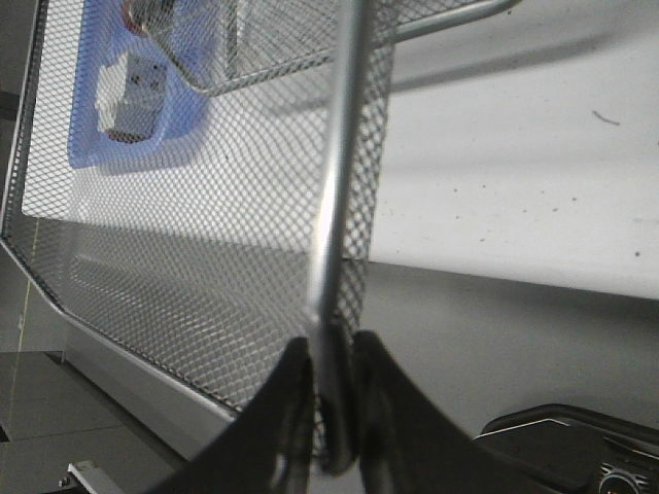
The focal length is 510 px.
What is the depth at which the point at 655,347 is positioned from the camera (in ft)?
2.626

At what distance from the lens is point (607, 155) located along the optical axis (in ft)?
0.598

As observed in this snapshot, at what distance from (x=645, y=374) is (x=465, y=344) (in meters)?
0.332

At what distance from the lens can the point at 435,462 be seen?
65 millimetres

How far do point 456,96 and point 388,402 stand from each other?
0.595 ft

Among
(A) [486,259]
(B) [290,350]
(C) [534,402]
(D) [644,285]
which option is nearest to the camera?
(B) [290,350]

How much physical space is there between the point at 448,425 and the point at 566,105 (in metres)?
0.161

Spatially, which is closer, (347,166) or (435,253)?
(347,166)

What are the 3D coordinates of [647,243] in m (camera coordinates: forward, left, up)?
(0.171, -0.107, -0.003)

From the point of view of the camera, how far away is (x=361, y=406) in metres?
0.098

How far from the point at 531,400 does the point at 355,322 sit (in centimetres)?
94.0

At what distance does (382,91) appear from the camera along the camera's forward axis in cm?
26.4

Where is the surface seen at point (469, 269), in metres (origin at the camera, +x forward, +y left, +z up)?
(0.220, -0.062, -0.015)

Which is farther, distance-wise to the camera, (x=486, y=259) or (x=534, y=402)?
(x=534, y=402)

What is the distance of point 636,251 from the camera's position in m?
0.173

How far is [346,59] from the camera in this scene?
0.112 meters

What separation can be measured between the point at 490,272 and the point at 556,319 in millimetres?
803

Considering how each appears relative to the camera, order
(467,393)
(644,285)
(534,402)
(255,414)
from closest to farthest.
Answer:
(255,414), (644,285), (534,402), (467,393)

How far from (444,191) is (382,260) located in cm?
4.8

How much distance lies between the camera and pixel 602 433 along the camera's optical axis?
2.499 ft

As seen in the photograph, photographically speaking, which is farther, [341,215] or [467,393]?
[467,393]

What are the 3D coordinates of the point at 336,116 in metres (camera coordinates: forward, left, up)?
(0.123, -0.002, 0.029)

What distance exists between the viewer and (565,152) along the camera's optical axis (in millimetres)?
193
